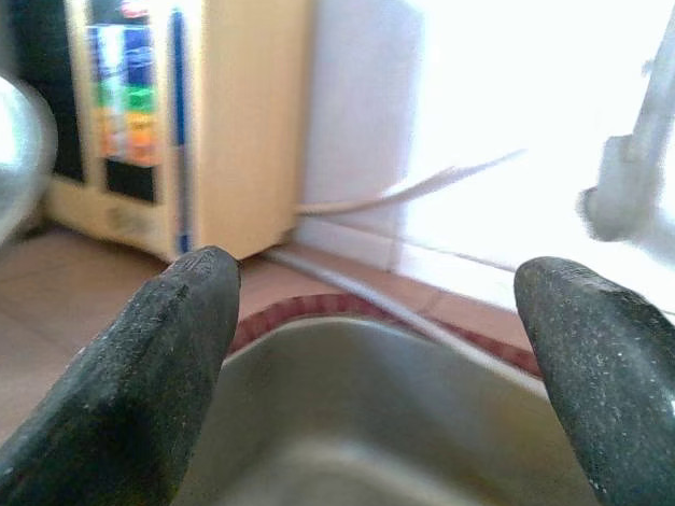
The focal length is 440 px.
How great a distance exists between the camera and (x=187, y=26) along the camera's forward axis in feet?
0.936

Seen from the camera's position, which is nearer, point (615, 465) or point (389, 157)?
point (615, 465)

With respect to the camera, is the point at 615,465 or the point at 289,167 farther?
the point at 289,167

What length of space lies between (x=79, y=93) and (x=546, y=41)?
0.382 meters

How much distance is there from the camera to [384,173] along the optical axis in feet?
1.379

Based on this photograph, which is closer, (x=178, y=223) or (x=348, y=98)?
(x=178, y=223)

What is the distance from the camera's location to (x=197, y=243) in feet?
1.109

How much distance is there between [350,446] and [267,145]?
27.2cm

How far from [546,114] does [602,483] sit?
33.2 centimetres

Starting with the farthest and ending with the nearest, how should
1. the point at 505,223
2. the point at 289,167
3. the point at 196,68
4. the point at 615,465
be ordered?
the point at 289,167 → the point at 505,223 → the point at 196,68 → the point at 615,465

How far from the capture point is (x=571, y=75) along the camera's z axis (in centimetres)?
32.7

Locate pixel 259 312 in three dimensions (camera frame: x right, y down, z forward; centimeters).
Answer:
(-6.2, 4.7, 34.1)

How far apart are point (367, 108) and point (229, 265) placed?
0.355m

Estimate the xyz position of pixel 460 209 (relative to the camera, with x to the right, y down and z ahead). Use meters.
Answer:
(0.113, -0.041, 0.393)

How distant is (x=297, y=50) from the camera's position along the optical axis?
38.4 centimetres

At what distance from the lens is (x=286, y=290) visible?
38.4 cm

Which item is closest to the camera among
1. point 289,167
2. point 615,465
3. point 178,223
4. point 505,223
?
point 615,465

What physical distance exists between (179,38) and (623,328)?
0.316 meters

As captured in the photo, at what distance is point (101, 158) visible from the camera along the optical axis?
14.06 inches

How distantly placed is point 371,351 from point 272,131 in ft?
0.678

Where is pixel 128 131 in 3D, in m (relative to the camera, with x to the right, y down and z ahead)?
(-0.166, -0.096, 0.335)

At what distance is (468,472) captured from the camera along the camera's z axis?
0.346 m

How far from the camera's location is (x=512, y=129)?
0.352m
